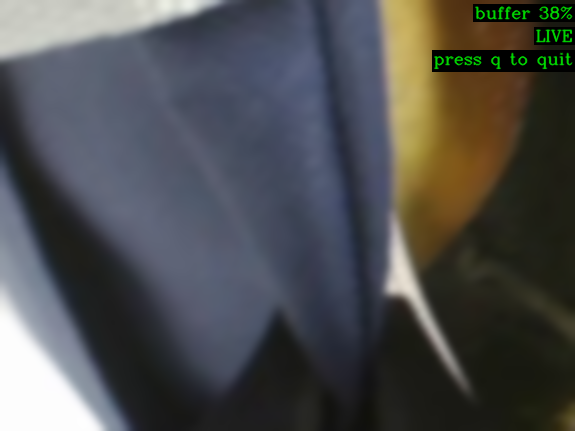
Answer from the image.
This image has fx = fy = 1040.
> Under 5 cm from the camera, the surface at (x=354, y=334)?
no
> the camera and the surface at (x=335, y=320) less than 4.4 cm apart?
no
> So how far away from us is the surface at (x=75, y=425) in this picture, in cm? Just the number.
32.0
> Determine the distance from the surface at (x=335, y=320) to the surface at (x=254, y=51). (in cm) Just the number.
2.7
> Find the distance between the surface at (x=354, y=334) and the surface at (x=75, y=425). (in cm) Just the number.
23.5
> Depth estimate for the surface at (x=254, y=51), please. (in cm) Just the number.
9.7
